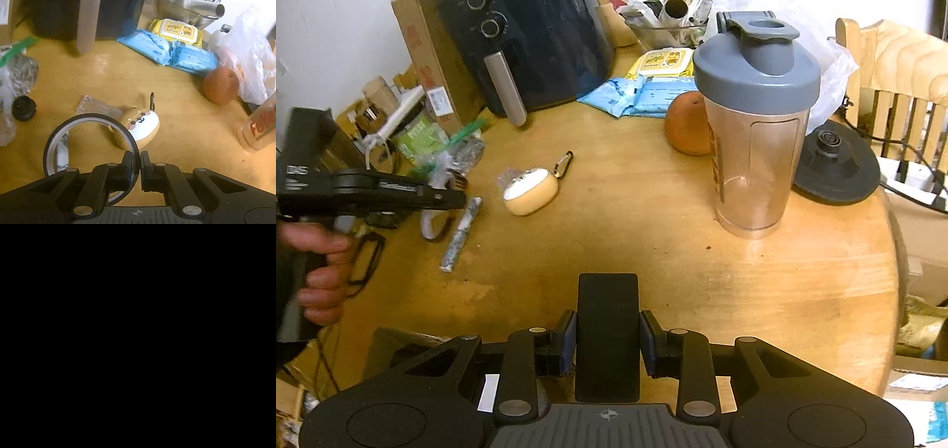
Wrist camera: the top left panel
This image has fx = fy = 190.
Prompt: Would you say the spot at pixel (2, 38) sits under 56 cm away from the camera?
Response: Yes

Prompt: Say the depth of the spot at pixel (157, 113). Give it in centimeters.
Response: 31.8

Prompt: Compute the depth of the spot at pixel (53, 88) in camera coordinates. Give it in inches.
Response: 11.3

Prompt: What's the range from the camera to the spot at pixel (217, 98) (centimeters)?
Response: 35.3

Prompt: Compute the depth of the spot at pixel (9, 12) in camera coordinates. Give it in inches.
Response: 9.5

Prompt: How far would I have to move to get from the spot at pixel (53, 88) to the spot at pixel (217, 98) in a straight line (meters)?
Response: 0.312

